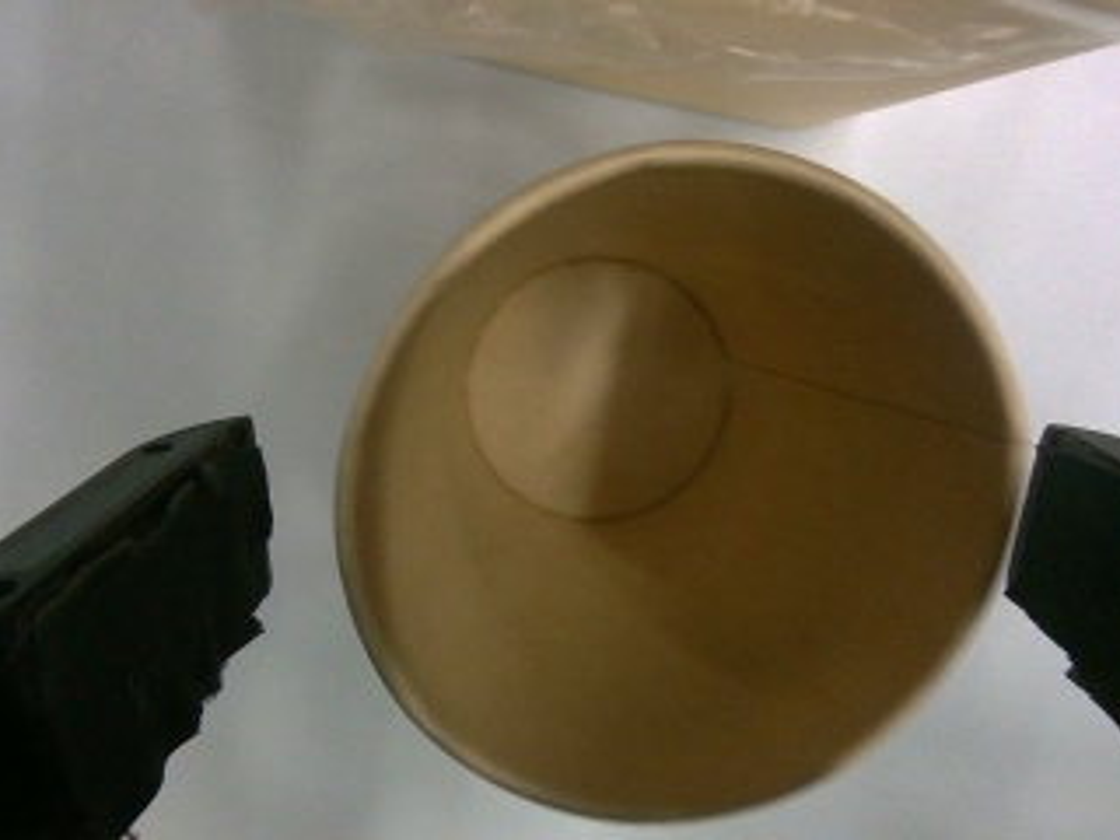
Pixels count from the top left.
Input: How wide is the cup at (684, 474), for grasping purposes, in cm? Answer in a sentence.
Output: Side to side, the width of the cup at (684, 474) is about 7.2 cm.
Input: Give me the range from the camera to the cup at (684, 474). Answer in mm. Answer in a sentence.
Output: From where the picture was taken, the cup at (684, 474) is about 156 mm away.
